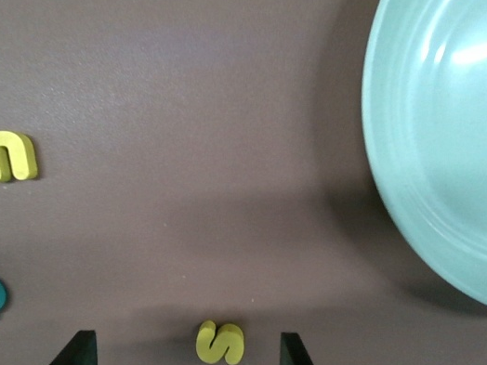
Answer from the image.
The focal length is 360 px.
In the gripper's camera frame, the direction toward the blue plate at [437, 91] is up.
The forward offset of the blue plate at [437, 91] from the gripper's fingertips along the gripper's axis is 5 mm.
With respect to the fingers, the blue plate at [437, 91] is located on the right.
